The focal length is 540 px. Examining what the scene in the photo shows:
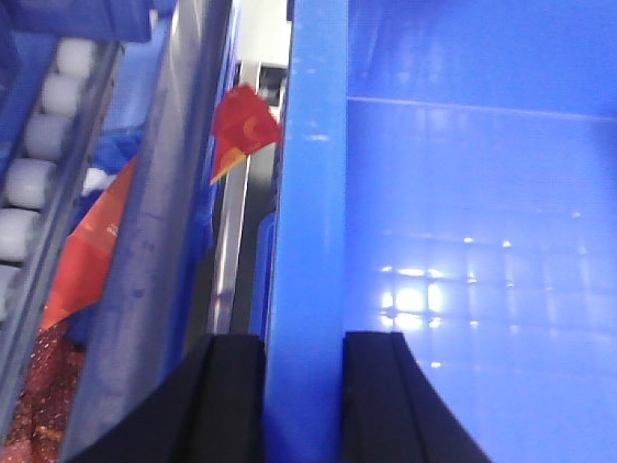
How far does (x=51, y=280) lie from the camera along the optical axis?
0.33 meters

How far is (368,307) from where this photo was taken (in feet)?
0.94

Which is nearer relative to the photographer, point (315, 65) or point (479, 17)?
point (315, 65)

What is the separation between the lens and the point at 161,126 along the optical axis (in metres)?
0.33

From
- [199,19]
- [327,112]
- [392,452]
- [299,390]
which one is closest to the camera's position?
[392,452]

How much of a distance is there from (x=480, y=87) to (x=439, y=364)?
16.1cm

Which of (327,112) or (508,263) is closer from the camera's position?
(327,112)

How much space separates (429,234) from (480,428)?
0.328 feet

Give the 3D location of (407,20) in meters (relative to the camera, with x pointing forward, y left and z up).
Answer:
(0.297, -0.055, 0.116)

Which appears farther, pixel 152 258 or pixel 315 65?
pixel 152 258

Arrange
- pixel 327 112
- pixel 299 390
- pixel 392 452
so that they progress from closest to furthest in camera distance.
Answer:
1. pixel 392 452
2. pixel 299 390
3. pixel 327 112

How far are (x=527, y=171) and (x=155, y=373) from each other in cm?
23.3

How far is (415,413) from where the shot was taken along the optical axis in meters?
0.09

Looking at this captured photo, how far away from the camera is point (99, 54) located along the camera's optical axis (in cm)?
41.1

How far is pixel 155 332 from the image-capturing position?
0.27 meters

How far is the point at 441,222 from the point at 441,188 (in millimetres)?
21

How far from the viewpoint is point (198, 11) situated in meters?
0.37

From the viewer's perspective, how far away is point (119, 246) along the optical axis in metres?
0.29

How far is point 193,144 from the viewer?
0.34m

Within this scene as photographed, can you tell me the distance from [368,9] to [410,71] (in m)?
0.04

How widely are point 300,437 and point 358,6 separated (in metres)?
0.26

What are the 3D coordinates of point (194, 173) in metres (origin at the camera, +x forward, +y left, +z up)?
(0.332, 0.070, 0.036)

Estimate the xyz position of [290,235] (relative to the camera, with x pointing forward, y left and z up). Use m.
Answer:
(0.117, 0.004, -0.001)
